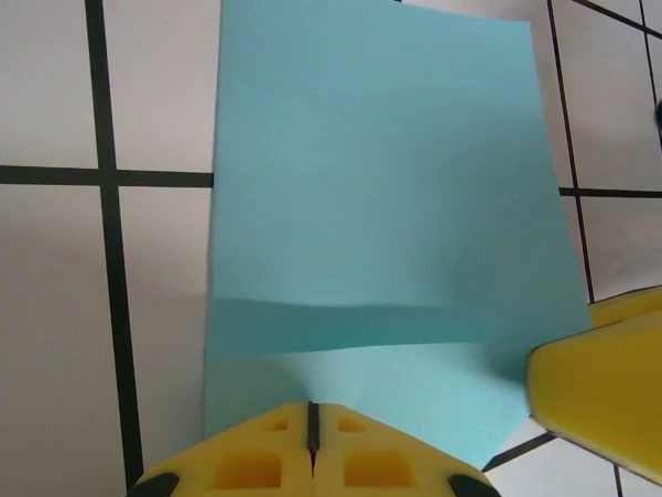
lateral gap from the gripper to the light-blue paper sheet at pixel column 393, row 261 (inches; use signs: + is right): 1
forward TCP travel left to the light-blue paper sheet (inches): 2
